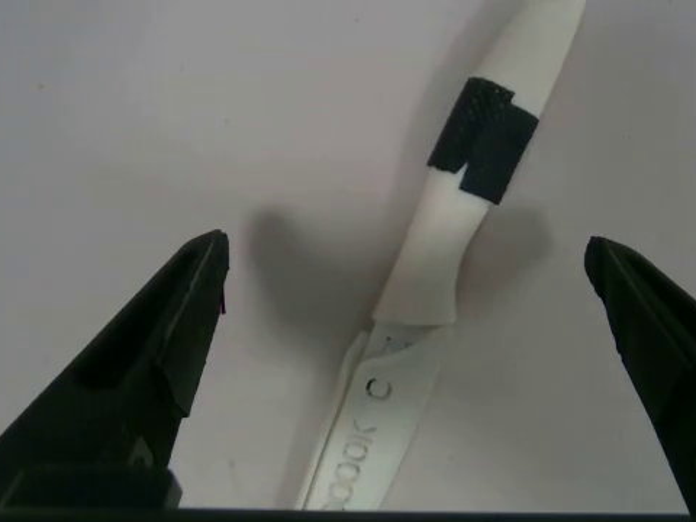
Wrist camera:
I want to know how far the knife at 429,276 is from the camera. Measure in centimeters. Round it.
I'd estimate 16 cm.
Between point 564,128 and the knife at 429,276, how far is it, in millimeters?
About 72 mm.
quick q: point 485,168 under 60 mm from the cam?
no
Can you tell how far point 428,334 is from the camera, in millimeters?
160 mm or so.
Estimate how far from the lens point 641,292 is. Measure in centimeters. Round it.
Depth: 10 cm.
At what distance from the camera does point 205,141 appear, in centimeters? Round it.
Somewhere near 17 cm.
